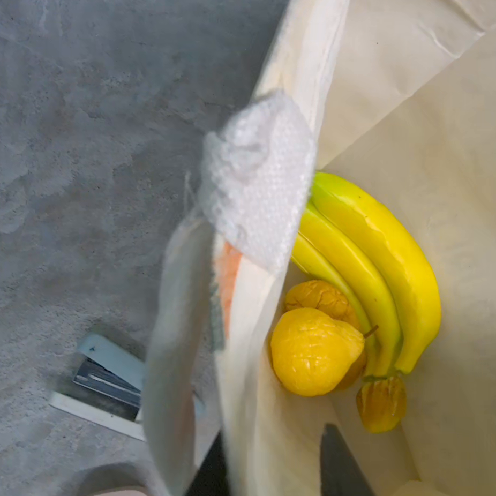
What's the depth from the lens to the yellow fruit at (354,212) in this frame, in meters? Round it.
It's about 0.25 meters away.
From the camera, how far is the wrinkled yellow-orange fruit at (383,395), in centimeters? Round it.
26 centimeters, roughly.
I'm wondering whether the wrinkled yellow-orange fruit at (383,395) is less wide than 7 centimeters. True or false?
True.
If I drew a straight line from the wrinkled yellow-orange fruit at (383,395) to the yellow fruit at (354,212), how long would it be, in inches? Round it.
5 inches
